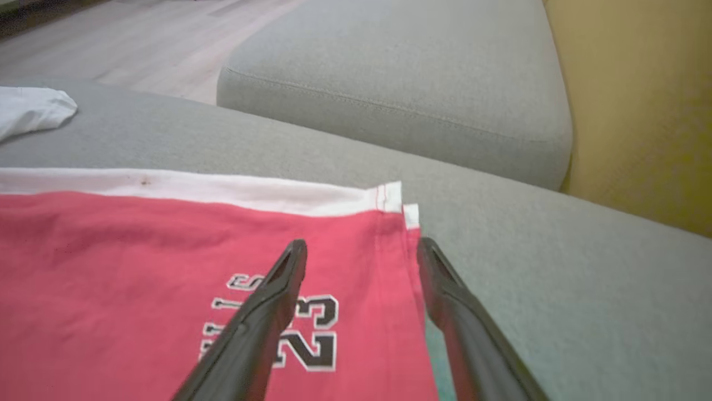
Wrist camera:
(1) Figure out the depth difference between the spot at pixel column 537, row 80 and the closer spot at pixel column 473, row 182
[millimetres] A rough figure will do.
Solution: 149 mm behind.
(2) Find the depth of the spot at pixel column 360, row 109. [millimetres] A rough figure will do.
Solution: The depth is 381 mm.
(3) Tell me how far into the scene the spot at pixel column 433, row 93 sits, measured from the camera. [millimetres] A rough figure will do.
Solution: Close to 380 mm.
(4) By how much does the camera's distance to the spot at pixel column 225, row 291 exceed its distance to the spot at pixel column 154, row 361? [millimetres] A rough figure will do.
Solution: Approximately 29 mm.
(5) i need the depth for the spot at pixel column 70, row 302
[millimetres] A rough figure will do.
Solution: That's 143 mm.
